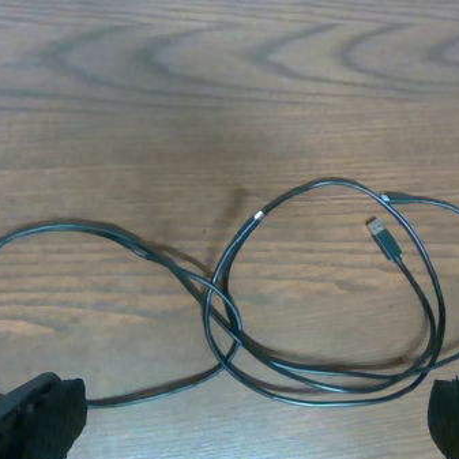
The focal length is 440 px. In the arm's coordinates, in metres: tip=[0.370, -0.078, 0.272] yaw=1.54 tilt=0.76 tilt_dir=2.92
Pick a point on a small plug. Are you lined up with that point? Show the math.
Small plug: at (384, 239)
Where the gripper would land if lowered vertically: (195, 384)
Offset right in the picture ≈ 0.168 m
Offset up in the picture ≈ 0.131 m
Picture right, in the arm's axes = (cos(yaw), sin(yaw)) = (cos(1.54), sin(1.54)) = (0.031, 1.000)
Picture up, in the arm's axes = (-sin(yaw), cos(yaw)) = (-1.000, 0.031)
Move = offset right × picture right + offset up × picture up = 0.168 × (0.031, 1.000) + 0.131 × (-1.000, 0.031) = (-0.126, 0.172) m
Goal = tip + move = (0.370, -0.078) + (-0.126, 0.172) = (0.244, 0.094) m
Length of the move = √((-0.126)² + 0.172²) = 0.213 m
Lined up (within 0.02 m)? 0.213 ≥ 0.02, so no
